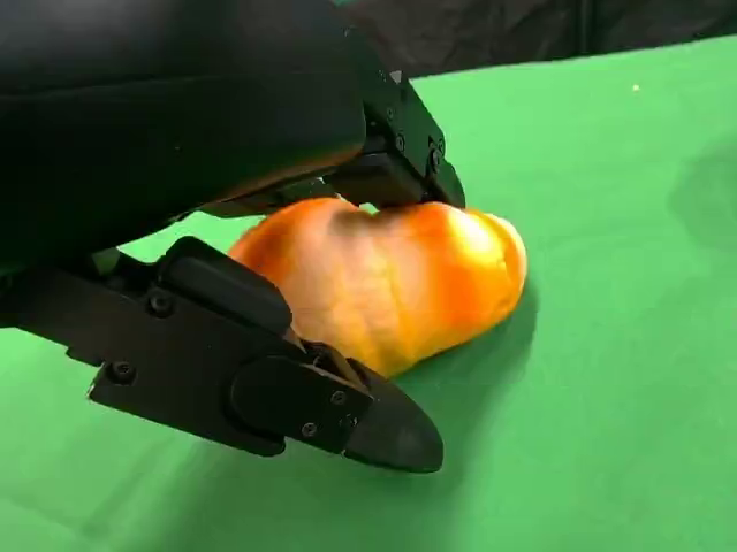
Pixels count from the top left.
depth difference (the point at column 603, row 46 farther than the point at column 557, row 497):
68.2 cm.
the point at column 682, row 421-to-point at column 538, row 276 depth gap:
6.0 cm.
the point at column 306, row 429 depth value:
8.9 cm.
closer one (the point at column 479, row 529, the point at column 658, row 178):
The point at column 479, row 529.
spatial distance the point at column 557, row 497 to the point at column 306, row 429:
6.1 cm.
